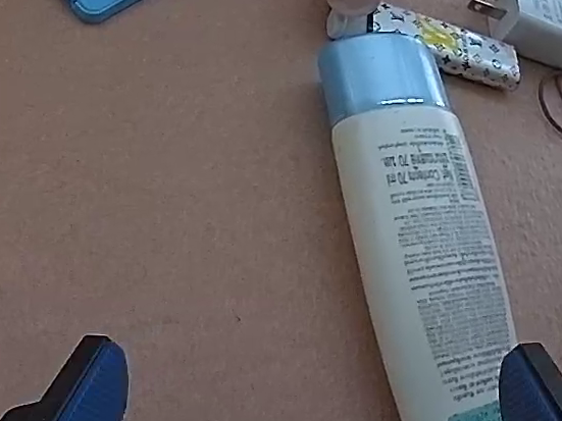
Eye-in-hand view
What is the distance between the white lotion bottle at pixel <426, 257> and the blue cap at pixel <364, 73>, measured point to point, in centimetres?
That's roughly 6.1 cm.
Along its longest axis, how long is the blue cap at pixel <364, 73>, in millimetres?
Maybe 38 mm.
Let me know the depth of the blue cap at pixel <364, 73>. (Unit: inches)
That's 7.7 in.
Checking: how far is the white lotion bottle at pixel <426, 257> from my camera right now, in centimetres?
It's 17.2 cm away.
